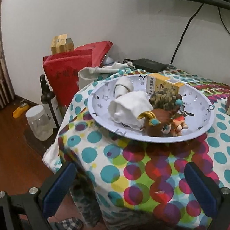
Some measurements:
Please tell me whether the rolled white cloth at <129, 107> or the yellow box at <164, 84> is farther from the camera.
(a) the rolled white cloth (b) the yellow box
b
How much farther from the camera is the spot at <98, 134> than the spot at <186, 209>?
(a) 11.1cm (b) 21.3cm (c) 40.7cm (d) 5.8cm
a
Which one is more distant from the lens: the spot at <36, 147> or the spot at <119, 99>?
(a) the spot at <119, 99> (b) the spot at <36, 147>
b
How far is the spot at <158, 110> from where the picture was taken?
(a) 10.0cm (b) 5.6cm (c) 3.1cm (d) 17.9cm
d
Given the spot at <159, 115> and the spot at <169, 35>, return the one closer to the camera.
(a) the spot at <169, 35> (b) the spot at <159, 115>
b
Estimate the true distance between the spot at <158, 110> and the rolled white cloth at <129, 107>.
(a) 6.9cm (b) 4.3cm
b
